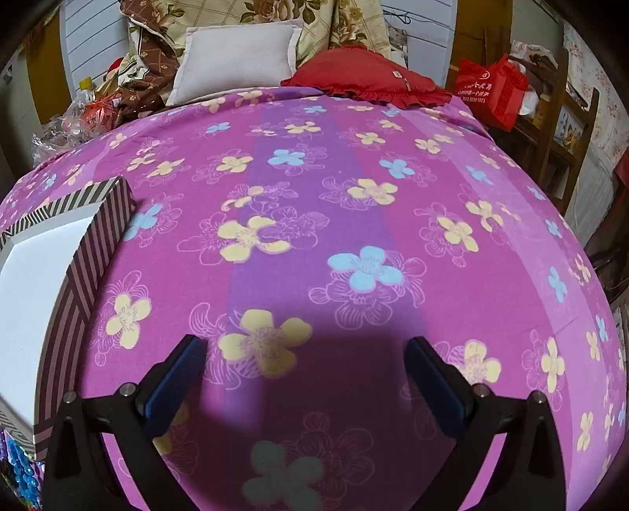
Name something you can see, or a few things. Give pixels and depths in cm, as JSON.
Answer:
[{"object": "red ruffled cushion", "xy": [366, 75], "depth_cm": 37.6}]

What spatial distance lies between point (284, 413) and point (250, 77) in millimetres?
759

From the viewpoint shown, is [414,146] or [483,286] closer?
[483,286]

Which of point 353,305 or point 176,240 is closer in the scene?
point 353,305

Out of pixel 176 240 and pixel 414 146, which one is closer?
pixel 176 240

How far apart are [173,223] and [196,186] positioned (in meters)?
0.049

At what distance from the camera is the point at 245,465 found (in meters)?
0.079

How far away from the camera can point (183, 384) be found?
0.084 metres

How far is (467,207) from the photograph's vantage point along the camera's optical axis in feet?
0.608

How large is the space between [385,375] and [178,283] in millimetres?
129

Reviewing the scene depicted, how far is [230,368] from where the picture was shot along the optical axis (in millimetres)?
107

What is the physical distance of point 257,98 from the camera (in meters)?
0.337

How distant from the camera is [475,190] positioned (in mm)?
206

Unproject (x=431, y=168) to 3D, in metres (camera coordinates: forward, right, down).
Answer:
(0.223, 0.143, -0.111)

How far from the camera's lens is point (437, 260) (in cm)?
14.7

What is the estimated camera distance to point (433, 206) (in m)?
0.182

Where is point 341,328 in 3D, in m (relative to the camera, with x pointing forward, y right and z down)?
(0.120, 0.020, 0.031)

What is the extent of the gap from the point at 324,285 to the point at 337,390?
0.193 ft
